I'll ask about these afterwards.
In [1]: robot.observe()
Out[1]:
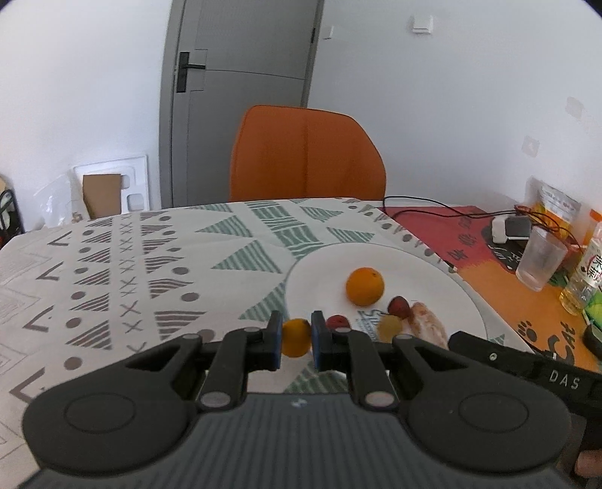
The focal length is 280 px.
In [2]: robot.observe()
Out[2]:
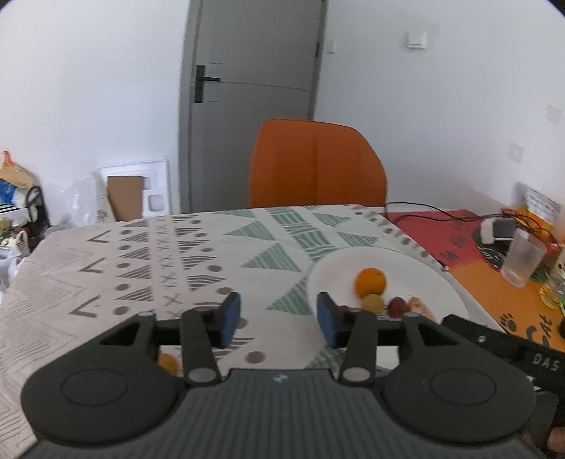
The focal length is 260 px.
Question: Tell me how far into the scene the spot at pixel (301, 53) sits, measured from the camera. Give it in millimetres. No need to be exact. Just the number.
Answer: 1419

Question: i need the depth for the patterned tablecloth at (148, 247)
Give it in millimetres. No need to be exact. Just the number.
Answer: 362

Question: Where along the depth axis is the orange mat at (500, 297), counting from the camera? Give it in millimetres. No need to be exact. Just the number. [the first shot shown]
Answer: 356

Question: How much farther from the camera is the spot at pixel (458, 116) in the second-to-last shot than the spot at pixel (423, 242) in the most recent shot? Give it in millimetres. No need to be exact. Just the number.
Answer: 271

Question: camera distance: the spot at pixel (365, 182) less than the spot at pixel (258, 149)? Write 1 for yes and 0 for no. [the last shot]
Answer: 0

